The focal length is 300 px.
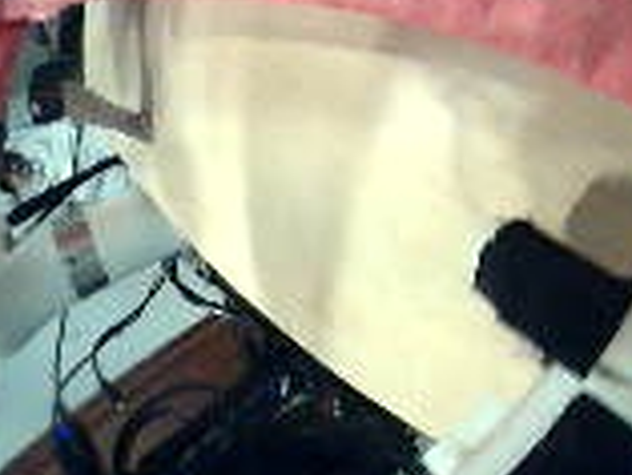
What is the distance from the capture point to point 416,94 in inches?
3.07

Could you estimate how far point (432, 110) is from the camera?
0.08 metres

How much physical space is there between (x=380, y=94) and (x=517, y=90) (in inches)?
1.64

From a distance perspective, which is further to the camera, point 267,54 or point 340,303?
point 340,303

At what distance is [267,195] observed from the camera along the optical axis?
0.506 feet

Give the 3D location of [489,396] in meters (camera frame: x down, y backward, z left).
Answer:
(0.070, -0.107, -0.068)

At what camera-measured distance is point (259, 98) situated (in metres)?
0.13

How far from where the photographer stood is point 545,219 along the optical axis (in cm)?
6.4

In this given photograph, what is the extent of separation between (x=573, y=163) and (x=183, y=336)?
179.3cm

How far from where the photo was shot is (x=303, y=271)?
160mm

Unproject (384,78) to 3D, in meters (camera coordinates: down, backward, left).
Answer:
(-0.048, -0.083, -0.018)

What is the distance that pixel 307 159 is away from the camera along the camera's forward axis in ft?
0.40

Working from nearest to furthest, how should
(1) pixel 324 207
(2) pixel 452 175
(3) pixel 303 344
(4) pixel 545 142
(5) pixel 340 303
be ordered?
(4) pixel 545 142 < (2) pixel 452 175 < (1) pixel 324 207 < (5) pixel 340 303 < (3) pixel 303 344

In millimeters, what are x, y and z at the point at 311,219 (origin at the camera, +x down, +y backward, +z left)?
(-8, -136, 2)

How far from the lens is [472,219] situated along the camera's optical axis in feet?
0.26

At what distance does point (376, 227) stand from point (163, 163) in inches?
8.80

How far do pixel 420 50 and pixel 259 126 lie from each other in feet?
0.28

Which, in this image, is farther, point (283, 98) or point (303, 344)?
point (303, 344)

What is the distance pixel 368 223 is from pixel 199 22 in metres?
0.14

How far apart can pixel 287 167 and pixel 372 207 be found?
4.6cm

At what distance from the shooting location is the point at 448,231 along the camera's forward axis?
0.09m

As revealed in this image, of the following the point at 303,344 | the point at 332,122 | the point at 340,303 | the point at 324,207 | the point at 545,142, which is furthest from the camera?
the point at 303,344

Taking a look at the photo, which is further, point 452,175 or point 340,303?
point 340,303
